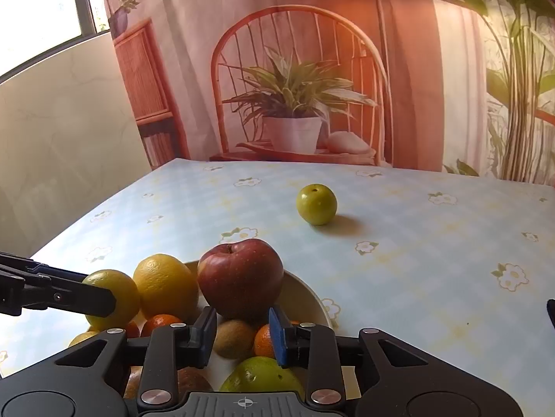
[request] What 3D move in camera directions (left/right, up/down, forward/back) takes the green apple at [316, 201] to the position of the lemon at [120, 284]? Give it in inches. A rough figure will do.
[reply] left 7 in, down 3 in, back 5 in
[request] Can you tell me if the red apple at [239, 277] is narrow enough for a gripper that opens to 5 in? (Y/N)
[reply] Y
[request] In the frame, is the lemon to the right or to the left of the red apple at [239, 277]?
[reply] left
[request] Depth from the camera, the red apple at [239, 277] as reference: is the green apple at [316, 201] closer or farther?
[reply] farther
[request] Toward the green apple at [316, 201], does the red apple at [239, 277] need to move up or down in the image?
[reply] up
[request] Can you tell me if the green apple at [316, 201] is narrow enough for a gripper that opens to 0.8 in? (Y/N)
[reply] N
